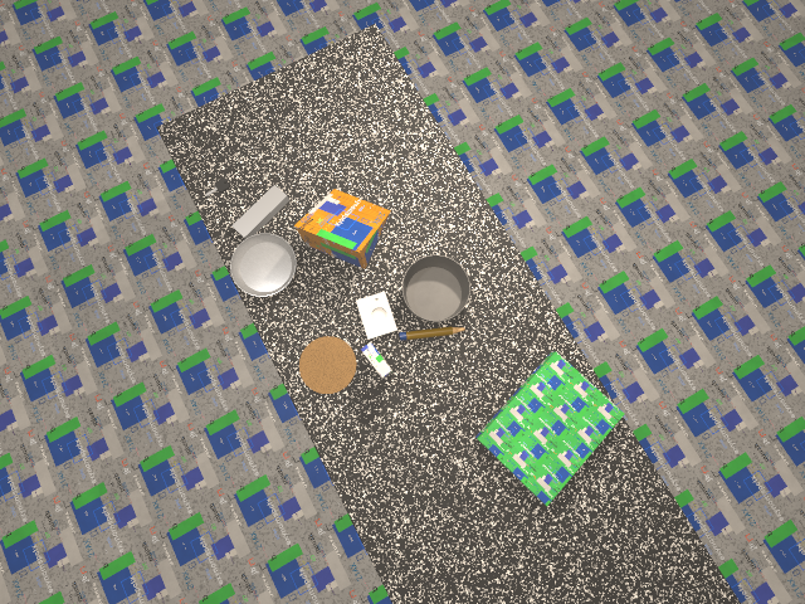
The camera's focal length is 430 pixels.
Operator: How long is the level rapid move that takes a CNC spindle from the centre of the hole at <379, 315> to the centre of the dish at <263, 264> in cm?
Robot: 23.5 centimetres
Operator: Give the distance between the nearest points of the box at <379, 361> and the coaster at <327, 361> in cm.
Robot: 1.8 centimetres
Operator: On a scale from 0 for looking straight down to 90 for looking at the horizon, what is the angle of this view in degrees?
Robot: 11 degrees
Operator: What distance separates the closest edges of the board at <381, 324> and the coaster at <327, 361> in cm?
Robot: 3.3 centimetres
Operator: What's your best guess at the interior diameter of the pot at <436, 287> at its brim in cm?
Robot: 11.8 centimetres
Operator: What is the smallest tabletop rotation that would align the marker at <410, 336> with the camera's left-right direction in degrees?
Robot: 7 degrees
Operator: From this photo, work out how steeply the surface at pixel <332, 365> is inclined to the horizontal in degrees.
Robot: 0 degrees
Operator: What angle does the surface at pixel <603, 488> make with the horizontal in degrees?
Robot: 0 degrees
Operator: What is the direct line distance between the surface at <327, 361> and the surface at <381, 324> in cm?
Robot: 12.0 centimetres
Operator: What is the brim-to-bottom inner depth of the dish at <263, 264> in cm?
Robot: 1.7 centimetres
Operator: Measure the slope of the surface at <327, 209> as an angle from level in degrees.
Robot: 40 degrees
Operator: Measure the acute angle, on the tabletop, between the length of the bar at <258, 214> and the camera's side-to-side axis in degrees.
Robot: 48 degrees
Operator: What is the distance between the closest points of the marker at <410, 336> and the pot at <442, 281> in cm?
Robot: 1.1 centimetres
